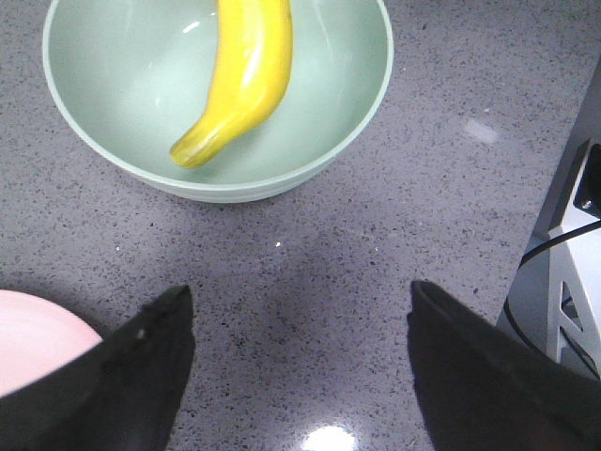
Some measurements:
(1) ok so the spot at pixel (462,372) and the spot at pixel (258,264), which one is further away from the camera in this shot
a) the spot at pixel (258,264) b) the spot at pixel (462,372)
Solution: a)
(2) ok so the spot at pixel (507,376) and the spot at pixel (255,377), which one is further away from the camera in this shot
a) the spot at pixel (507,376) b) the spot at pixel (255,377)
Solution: b)
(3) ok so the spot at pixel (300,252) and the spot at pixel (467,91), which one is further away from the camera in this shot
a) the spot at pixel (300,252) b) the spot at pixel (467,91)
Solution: b)
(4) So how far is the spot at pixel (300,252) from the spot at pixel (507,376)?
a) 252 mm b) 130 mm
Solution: a)
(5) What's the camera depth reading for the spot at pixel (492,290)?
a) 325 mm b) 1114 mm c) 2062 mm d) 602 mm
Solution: a)
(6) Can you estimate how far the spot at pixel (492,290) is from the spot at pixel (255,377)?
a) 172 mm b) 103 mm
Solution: a)
